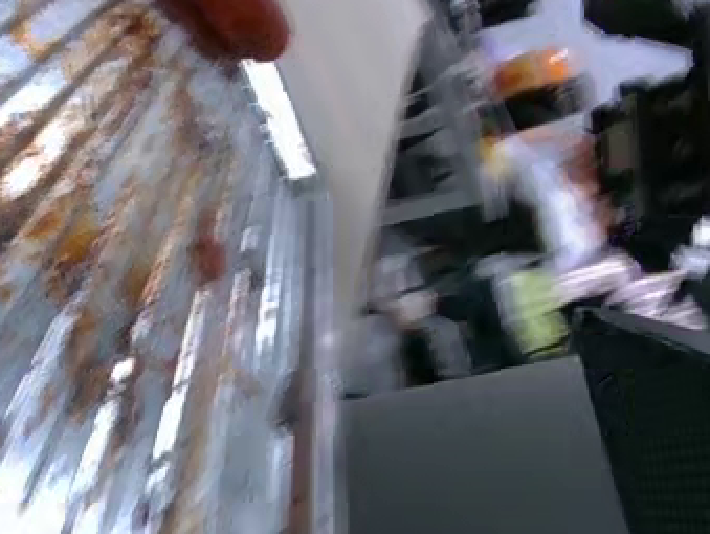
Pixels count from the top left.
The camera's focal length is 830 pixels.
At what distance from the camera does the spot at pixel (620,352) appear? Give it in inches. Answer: 3.7 inches.
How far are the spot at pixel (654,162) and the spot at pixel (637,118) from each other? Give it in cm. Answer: 2.0 centimeters.
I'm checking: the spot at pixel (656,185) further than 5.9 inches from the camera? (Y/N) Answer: Y.
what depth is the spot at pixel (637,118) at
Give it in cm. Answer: 36.2 centimeters.
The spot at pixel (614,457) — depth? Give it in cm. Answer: 9.6 centimeters.
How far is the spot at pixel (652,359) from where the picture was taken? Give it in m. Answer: 0.087 meters.
